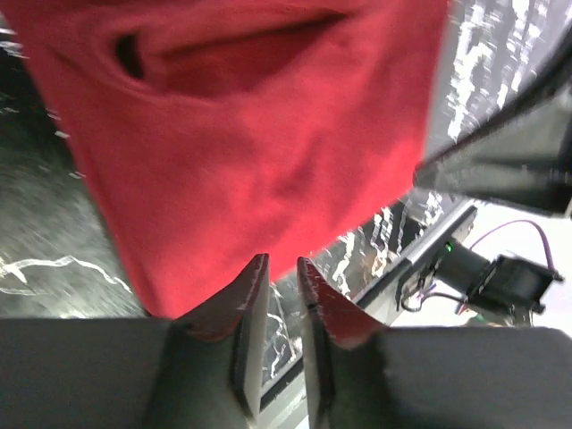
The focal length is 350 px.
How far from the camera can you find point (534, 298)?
41.5 centimetres

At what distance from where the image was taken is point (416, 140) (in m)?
0.267

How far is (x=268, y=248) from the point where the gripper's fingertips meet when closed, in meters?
0.058

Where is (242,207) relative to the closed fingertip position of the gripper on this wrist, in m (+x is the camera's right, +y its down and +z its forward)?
(-0.022, -0.025, 0.035)

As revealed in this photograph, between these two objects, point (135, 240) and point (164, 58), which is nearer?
point (164, 58)

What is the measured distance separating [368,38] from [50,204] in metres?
0.182

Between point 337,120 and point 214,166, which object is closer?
point 214,166

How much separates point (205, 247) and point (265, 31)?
10.7 centimetres

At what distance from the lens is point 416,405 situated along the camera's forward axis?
0.031 m

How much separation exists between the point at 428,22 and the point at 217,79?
0.165 meters

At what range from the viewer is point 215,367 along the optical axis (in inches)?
1.95

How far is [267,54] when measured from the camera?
16.4 centimetres

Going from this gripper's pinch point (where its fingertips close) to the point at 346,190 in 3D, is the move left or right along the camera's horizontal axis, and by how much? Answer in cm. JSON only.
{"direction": "right", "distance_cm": 4.1}

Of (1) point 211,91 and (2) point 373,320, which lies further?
(1) point 211,91

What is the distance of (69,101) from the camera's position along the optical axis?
119mm

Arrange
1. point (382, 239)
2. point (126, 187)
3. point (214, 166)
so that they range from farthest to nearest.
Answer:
point (382, 239) > point (214, 166) > point (126, 187)

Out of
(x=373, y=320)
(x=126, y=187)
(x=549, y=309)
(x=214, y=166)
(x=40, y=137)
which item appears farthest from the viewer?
(x=549, y=309)

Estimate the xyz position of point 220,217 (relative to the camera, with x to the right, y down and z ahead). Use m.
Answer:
(-0.034, 0.000, 0.178)

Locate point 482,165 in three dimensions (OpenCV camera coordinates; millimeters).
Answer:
(114, -30, 202)

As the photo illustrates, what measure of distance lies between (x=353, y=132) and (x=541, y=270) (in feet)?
1.197

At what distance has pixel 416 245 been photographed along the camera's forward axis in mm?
464

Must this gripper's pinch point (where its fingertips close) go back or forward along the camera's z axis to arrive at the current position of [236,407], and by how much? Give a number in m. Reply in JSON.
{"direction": "back", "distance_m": 0.079}

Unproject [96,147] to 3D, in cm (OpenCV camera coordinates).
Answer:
(-7.3, -2.7, 13.2)

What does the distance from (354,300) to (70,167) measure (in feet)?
1.077

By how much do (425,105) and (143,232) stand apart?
0.219m

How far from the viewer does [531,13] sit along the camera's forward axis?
357 millimetres

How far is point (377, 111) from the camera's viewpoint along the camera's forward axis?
231 mm
